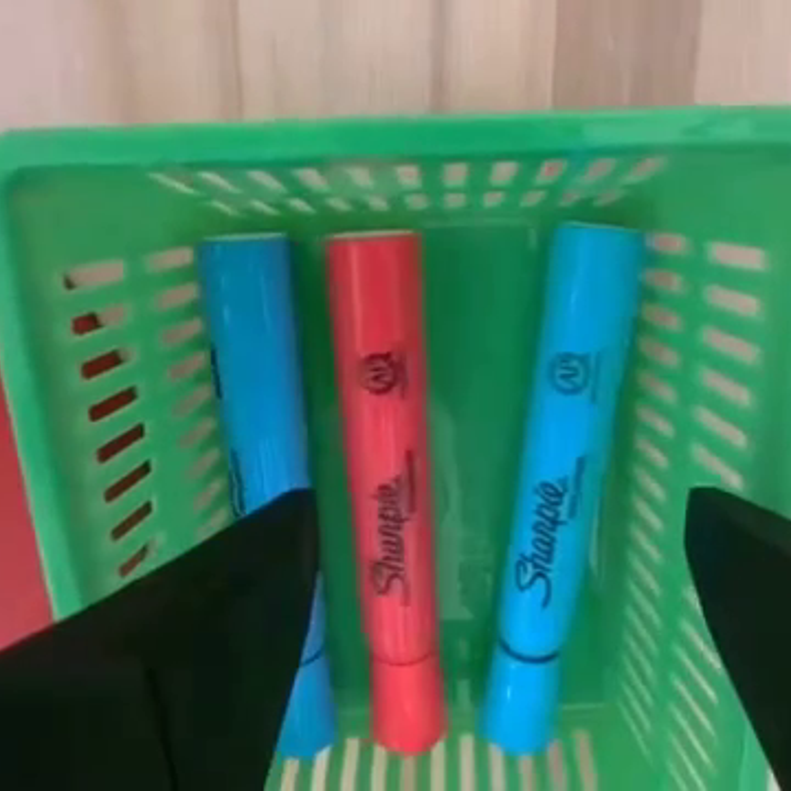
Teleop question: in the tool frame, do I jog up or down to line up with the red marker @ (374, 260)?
You'd move up.
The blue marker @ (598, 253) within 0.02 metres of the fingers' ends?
No
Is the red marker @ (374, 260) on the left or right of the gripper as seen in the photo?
My answer: left.
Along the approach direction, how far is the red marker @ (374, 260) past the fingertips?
1.3 inches forward.
